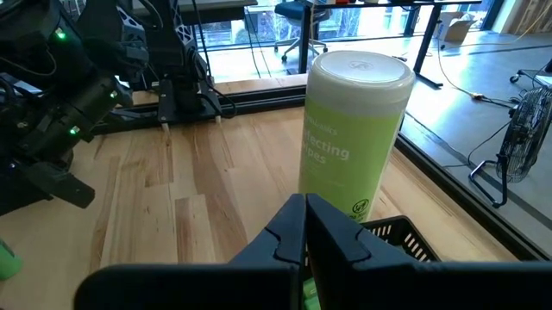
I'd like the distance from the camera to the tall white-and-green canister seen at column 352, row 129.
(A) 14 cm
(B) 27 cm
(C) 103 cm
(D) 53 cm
B
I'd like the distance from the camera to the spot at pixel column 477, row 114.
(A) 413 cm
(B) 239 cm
B
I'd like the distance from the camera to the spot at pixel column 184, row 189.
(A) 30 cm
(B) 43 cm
B
